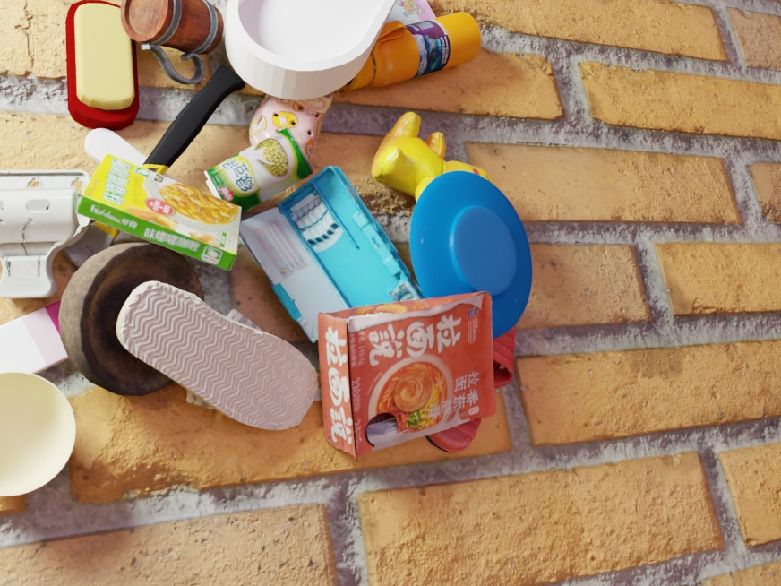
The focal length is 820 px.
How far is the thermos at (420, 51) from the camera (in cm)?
119.3
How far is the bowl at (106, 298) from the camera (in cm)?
87.4
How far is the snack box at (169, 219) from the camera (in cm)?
90.0
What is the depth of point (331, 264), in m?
0.983
